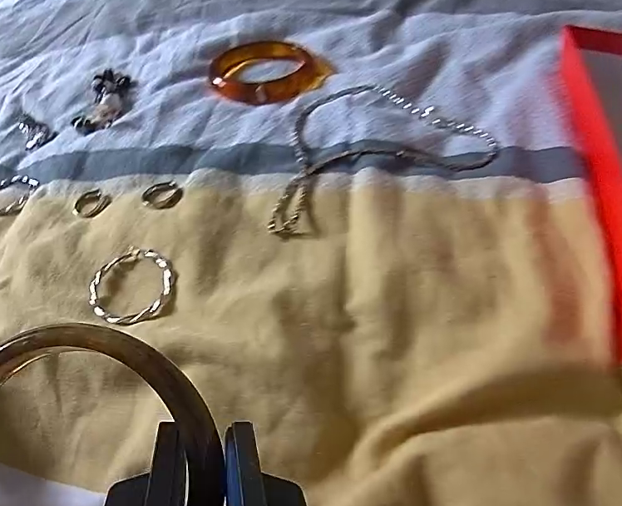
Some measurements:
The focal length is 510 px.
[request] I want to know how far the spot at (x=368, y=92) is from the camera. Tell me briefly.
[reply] Estimated at 31.0 cm.
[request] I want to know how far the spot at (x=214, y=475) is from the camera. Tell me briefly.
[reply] Estimated at 10.6 cm.
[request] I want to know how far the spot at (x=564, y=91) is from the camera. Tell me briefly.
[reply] Estimated at 28.0 cm.
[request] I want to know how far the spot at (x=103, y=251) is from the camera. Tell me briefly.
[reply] Estimated at 24.3 cm.
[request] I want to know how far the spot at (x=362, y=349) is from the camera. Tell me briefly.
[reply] Estimated at 19.9 cm.
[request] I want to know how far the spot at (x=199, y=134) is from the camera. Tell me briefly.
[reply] Estimated at 30.1 cm.
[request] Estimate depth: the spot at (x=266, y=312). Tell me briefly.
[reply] Around 20.8 cm.
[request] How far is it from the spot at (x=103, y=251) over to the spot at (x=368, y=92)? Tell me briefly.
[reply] They're about 18.5 cm apart.
